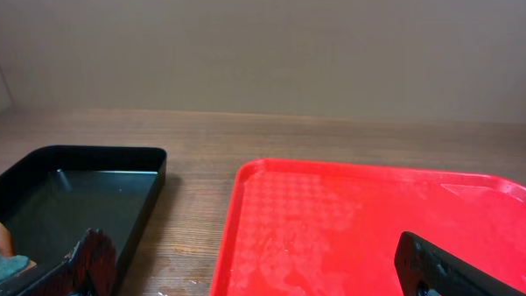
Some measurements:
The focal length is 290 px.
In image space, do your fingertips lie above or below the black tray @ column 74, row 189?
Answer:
below
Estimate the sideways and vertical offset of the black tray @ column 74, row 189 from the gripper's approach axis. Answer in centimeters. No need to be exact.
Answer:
24 left / 14 down
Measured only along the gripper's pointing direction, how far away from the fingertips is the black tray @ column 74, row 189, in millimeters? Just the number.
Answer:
238
